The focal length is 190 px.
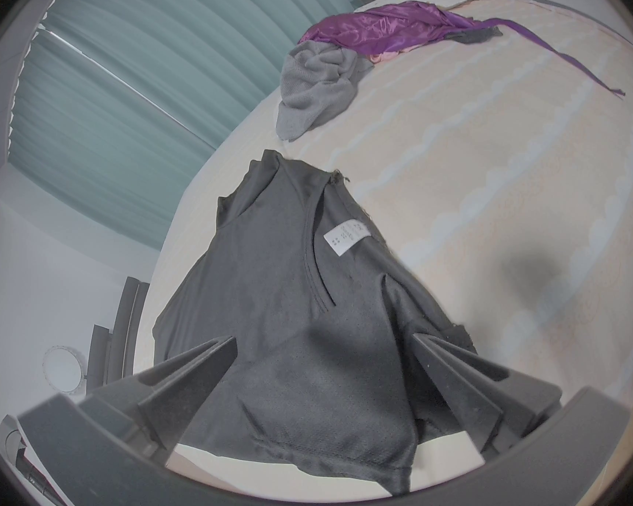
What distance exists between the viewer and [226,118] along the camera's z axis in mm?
1200

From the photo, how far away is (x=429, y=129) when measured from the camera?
145mm

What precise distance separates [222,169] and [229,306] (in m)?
0.56

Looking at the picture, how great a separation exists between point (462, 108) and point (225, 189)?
0.50 m

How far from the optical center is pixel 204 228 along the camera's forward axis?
43.2 cm

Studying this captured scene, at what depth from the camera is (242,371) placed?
16.1cm

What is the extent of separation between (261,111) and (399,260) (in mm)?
876

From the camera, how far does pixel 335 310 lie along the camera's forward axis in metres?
0.12

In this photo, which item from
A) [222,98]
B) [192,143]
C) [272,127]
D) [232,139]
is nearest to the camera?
[272,127]

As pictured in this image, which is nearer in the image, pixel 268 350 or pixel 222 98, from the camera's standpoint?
pixel 268 350

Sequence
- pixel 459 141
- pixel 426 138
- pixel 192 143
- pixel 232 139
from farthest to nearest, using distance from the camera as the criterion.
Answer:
1. pixel 192 143
2. pixel 232 139
3. pixel 426 138
4. pixel 459 141

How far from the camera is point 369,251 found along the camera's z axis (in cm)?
12.8

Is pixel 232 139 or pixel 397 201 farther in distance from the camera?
pixel 232 139

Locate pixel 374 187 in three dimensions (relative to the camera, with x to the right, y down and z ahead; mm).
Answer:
(52, -59, 161)

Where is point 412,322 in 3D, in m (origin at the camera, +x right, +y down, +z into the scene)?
(0.051, 0.038, 0.093)

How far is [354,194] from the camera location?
0.17m

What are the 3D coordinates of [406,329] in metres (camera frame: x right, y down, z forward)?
(0.049, 0.043, 0.095)

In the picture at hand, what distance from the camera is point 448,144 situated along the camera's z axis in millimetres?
128

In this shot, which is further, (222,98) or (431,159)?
(222,98)

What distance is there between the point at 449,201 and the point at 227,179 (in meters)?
0.53

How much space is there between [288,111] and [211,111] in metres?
1.41

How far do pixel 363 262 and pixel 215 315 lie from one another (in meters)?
0.21

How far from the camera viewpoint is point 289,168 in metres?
0.22
